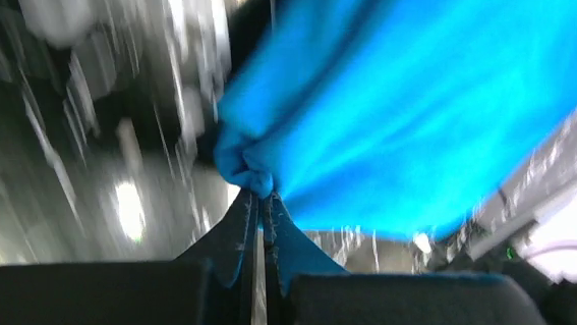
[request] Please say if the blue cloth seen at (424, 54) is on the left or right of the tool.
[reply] right
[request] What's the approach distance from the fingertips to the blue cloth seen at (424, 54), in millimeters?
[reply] 42 mm
